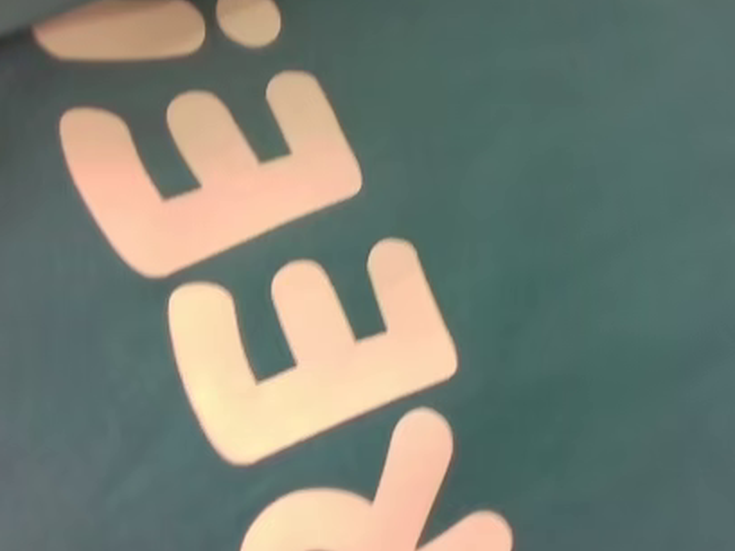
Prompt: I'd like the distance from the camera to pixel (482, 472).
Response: Looks like 0.210 meters.

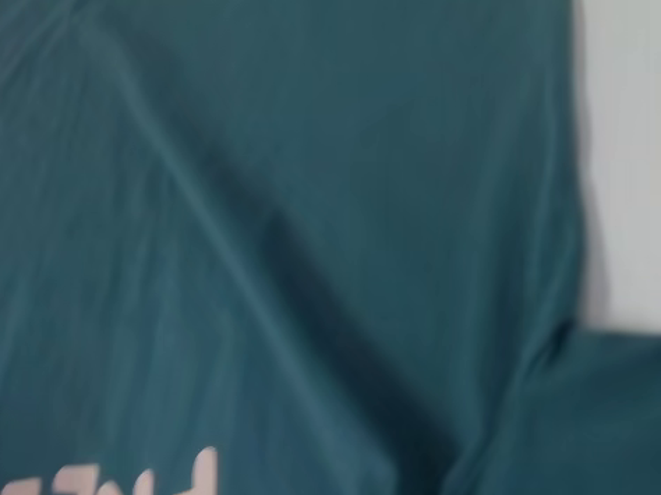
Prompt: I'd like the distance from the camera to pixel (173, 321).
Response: Looks like 0.395 meters.

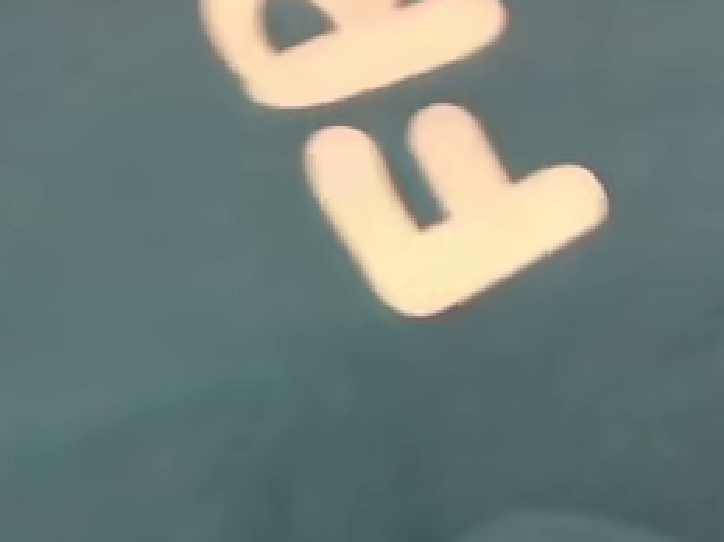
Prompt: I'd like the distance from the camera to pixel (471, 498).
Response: Looks like 0.269 meters.

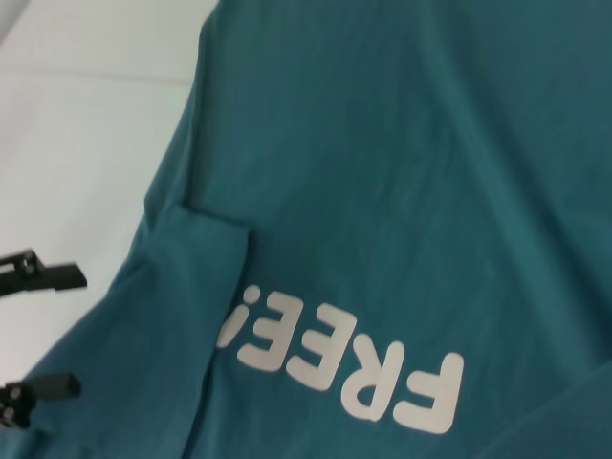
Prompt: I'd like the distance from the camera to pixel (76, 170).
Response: Looks like 0.579 meters.

